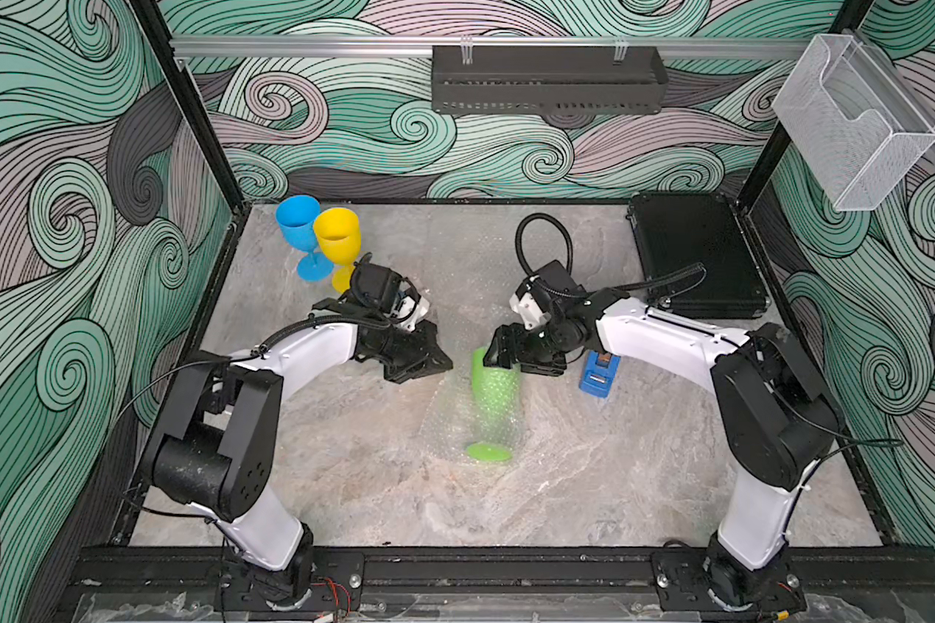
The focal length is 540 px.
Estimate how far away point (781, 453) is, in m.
0.476
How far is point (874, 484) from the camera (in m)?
0.882
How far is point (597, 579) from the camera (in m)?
0.760
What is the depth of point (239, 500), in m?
0.463
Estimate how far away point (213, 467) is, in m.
0.459
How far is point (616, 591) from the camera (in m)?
0.751
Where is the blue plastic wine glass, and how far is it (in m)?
(295, 213), 0.992 m
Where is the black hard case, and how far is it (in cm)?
(698, 262), 63.2 cm
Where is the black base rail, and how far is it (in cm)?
(511, 569), 76.4 cm
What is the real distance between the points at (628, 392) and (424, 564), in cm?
43.2
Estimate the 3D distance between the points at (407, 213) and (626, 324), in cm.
69.8
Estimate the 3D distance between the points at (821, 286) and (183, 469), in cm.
109.2
